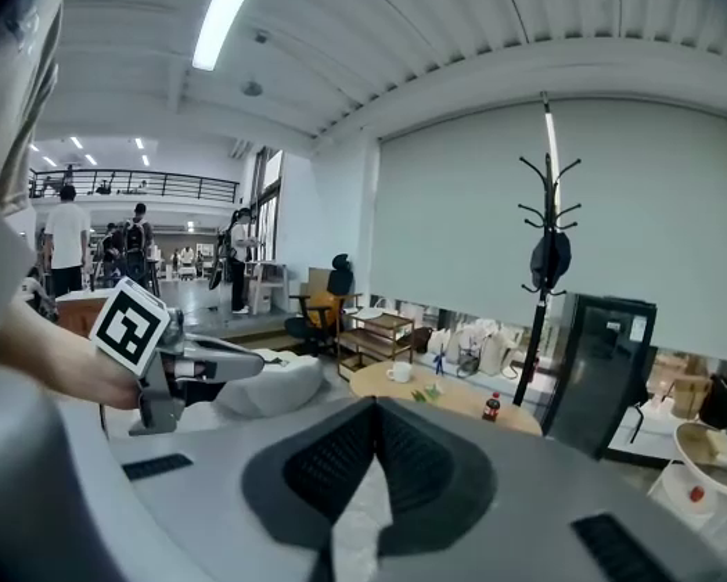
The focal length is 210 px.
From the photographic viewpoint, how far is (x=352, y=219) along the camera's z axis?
2273mm

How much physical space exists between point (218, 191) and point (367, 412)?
8.718 m

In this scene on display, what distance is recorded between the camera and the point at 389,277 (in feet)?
7.162

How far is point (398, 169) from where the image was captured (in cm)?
203.3

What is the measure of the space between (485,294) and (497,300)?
107 millimetres

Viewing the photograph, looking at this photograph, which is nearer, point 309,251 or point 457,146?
point 457,146

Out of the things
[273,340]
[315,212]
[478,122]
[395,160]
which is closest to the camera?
[478,122]

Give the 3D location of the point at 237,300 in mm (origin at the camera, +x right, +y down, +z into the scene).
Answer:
(-1830, 128, 2819)

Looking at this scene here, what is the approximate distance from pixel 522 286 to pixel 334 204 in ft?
7.352

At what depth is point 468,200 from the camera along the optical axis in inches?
60.39

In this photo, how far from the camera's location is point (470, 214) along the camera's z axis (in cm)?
153.4

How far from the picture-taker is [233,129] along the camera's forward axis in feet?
6.590

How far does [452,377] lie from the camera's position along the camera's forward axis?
1.500m

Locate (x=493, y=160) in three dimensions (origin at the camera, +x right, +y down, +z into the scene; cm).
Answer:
(102.9, -106.4, 133.9)

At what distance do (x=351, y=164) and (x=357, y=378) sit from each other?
2299mm

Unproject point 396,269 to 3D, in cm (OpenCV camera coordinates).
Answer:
(33.9, -22.1, 211.2)

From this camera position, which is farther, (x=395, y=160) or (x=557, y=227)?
(x=395, y=160)

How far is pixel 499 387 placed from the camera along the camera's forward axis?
122.2 cm

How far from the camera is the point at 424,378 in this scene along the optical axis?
1151 millimetres

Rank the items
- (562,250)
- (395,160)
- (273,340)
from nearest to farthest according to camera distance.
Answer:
(562,250) → (395,160) → (273,340)

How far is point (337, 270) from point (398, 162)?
1377mm

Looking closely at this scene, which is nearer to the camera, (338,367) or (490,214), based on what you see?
(490,214)

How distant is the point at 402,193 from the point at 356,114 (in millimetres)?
1157
